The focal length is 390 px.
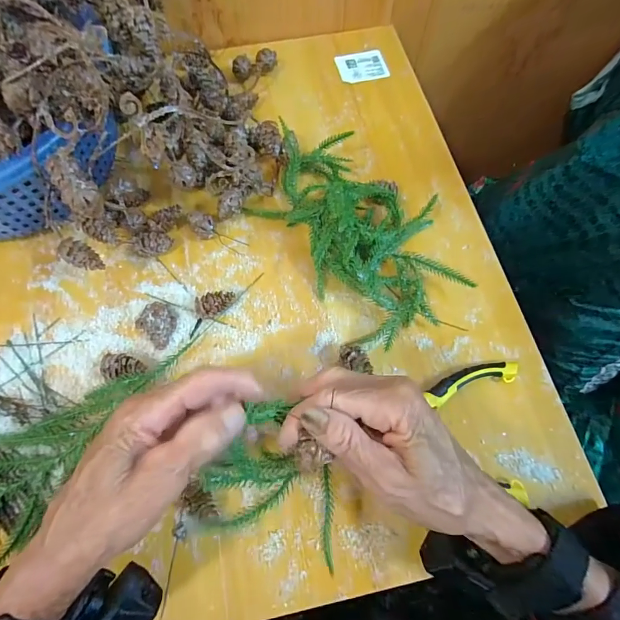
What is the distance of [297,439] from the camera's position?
22.9 cm

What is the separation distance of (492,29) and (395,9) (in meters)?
0.16

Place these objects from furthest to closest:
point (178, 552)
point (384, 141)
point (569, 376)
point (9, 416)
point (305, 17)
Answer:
point (569, 376) → point (305, 17) → point (384, 141) → point (9, 416) → point (178, 552)

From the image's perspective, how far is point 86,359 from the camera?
0.34 meters

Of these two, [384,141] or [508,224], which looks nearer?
[384,141]

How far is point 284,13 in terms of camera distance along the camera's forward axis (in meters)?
0.48

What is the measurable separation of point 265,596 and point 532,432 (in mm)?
244

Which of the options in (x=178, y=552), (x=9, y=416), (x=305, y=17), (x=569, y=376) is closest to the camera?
(x=178, y=552)

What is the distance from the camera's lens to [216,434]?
205 millimetres

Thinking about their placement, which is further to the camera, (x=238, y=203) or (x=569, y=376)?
(x=569, y=376)

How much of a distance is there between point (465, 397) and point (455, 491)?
0.14 meters

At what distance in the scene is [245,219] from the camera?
1.290 ft

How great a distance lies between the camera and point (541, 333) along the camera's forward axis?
0.56 m

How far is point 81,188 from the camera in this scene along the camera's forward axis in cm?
27.5

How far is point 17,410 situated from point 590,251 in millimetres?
614

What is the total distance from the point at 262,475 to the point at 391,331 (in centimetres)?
15.1

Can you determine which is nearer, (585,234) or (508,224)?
(585,234)

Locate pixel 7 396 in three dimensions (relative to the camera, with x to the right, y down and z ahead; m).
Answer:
(-0.256, 0.073, 0.327)

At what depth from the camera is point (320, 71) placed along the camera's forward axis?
481mm

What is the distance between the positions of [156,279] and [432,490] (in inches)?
11.72

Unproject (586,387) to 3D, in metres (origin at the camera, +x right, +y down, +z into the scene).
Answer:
(0.426, 0.120, 0.594)

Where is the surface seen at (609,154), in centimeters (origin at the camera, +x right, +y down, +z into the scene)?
(29.2, -15.1, 37.5)

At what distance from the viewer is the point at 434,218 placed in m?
0.40
